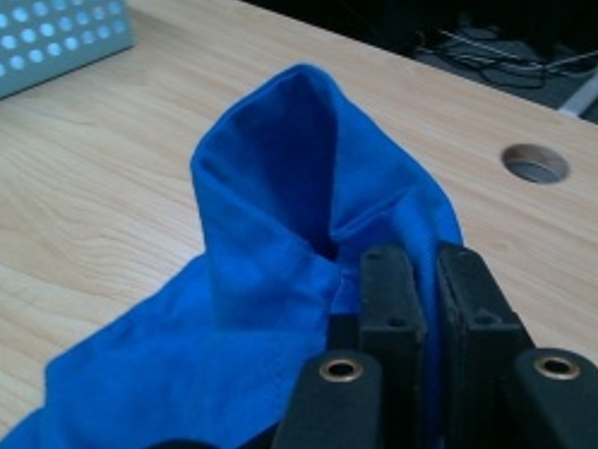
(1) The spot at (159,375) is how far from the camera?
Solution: Approximately 0.229 m
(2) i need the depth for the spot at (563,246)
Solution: Approximately 0.298 m
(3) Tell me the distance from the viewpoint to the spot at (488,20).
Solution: Approximately 2.004 m
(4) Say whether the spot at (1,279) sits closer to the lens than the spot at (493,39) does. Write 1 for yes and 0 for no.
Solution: 1
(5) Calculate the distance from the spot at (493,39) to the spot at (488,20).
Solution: Approximately 0.095 m
